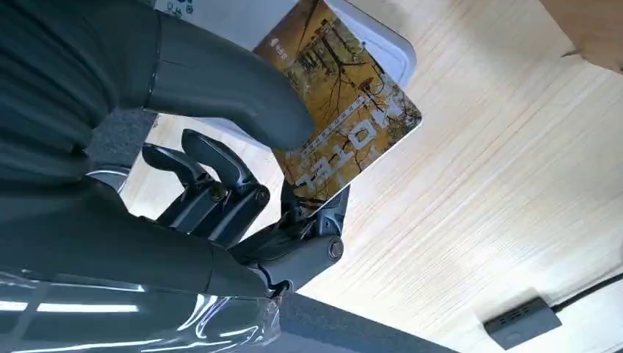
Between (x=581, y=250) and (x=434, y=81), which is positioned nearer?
(x=434, y=81)

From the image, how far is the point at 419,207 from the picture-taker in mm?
243

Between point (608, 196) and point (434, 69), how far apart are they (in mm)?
212

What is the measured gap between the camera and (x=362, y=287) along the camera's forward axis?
0.958ft

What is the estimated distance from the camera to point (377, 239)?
257mm

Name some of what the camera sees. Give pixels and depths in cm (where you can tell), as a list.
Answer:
- white sensor (386, 45): 15.7 cm
- yellow-brown hotel card (345, 111)

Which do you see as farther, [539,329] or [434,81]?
[539,329]

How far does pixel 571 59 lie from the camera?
0.626 feet

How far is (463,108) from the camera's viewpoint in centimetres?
20.0

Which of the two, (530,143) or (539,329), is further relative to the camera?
(539,329)

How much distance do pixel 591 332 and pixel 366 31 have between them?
479 millimetres

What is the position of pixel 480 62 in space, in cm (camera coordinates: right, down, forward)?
(9.8, -6.8, 18.4)

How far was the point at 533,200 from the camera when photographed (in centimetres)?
25.6

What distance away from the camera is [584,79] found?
0.199m

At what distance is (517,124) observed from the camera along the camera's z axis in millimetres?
212

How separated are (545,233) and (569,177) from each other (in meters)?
0.062

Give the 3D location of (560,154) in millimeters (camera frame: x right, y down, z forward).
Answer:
(183, -18, 231)

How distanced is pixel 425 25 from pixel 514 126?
99 millimetres
